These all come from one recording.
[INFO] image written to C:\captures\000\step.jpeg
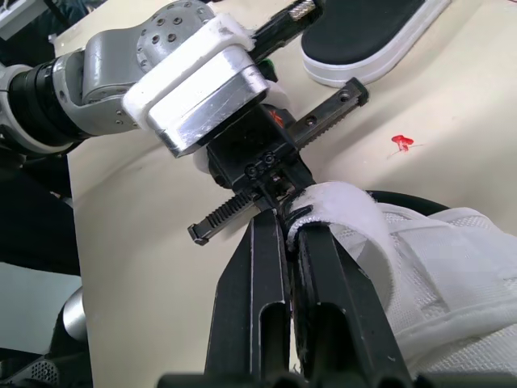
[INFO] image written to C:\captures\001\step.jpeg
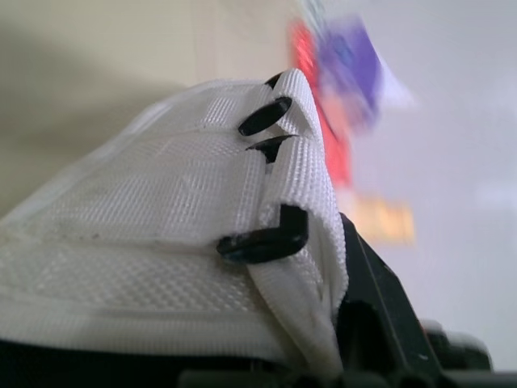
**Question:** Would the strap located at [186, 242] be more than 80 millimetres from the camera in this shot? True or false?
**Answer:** False

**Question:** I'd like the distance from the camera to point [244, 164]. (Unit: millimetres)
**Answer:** 71 millimetres

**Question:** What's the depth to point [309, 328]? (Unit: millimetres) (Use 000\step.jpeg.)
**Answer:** 63 millimetres

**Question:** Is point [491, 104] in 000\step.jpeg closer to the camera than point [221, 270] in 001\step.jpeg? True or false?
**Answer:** False

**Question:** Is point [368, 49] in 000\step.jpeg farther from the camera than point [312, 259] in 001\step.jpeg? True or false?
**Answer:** True

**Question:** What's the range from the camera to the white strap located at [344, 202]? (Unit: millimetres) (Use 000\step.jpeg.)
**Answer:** 92 millimetres

